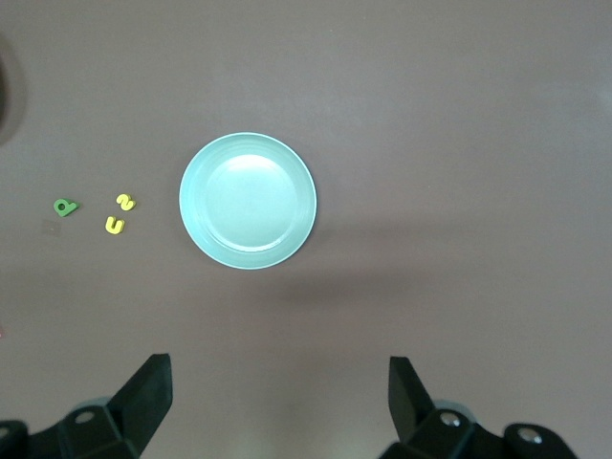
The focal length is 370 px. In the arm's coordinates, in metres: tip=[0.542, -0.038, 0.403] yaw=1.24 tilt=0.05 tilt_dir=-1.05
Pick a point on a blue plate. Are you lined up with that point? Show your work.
Blue plate: pixel (247, 198)
Going straight down, the gripper lands at: (306, 231)
Error right in the picture ≈ -0.089 m
Error up in the picture ≈ 0.048 m
Picture right, in the arm's axes = (cos(yaw), sin(yaw)) = (cos(1.24), sin(1.24)) = (0.325, 0.946)
Picture up, in the arm's axes = (-sin(yaw), cos(yaw)) = (-0.946, 0.325)
Move = error right × picture right + error up × picture up = -0.089 × (0.325, 0.946) + 0.048 × (-0.946, 0.325) = (-0.074, -0.069) m
Goal = tip + move = (0.542, -0.038) + (-0.074, -0.069) = (0.468, -0.107) m
Distance to move = √((-0.074)² + (-0.069)²) = 0.101 m
Lined up (within 0.02 m)? 0.101 ≥ 0.02, so no
